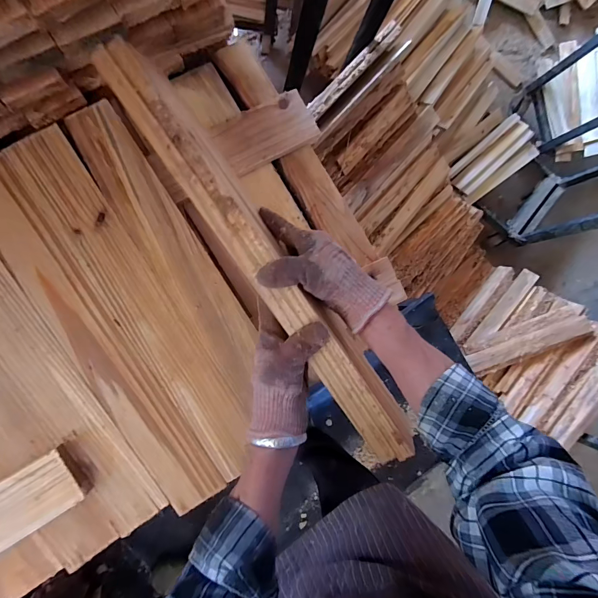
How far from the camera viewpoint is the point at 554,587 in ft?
0.69

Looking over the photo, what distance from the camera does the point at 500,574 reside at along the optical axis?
8.89 inches

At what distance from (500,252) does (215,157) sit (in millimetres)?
2030

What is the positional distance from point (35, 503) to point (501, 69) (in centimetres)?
267.2

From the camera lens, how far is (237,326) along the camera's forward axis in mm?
487

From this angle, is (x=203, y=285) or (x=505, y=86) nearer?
(x=203, y=285)

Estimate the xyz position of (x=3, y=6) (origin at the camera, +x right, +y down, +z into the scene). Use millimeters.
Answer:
(-275, -272, 327)

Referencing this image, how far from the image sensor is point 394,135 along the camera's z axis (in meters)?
1.32

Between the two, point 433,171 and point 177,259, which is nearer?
point 177,259

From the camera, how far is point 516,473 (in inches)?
10.69

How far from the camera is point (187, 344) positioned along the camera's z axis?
0.48m

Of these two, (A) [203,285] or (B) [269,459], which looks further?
(A) [203,285]

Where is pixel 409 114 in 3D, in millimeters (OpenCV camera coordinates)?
(420, -701, 1331)

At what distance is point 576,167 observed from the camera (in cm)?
202.1

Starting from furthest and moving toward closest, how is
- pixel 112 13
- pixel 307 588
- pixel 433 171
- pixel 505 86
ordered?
pixel 505 86 > pixel 433 171 > pixel 307 588 > pixel 112 13

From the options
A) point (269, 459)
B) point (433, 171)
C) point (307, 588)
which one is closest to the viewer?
point (269, 459)

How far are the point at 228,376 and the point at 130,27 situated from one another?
0.43 meters

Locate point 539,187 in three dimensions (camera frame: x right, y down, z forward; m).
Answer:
(1.333, -0.615, 1.944)

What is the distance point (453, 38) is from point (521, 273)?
3.641 ft

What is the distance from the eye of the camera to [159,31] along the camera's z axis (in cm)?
42.5

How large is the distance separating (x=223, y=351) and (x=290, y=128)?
1.104 feet

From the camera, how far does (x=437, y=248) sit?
5.044 feet

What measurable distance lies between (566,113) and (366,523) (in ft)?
7.71
